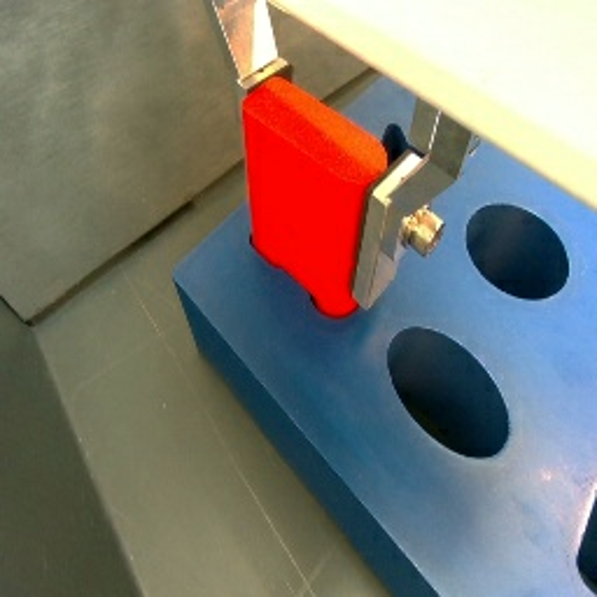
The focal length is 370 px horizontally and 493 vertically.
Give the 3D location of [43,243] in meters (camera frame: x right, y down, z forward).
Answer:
(-0.142, -0.025, 0.206)

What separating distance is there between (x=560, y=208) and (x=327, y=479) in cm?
14.7

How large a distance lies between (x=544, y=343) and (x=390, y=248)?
0.07m

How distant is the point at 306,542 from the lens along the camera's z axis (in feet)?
0.51

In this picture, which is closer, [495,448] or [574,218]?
[495,448]

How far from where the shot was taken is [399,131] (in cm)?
21.3

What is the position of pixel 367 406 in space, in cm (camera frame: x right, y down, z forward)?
(2.8, 2.9, 13.4)

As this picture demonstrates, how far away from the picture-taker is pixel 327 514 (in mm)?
159

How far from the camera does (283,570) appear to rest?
0.495 ft

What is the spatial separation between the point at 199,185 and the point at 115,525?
0.528 ft

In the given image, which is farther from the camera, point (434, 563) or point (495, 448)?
point (495, 448)

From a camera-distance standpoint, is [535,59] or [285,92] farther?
[285,92]

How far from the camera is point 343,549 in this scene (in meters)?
0.15

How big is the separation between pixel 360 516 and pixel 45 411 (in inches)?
5.91

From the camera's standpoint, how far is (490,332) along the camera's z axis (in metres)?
0.14

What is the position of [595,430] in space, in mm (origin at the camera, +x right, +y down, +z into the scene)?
(103, 33, 123)

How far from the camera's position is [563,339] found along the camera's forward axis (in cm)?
13.9

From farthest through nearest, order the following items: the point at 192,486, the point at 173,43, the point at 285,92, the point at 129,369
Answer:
the point at 173,43
the point at 129,369
the point at 192,486
the point at 285,92

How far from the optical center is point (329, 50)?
0.964 feet

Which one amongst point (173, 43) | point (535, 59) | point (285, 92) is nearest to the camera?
point (535, 59)

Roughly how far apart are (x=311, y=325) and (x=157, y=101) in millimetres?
162

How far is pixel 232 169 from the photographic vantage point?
10.28 inches

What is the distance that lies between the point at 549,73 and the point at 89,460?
20.0 cm
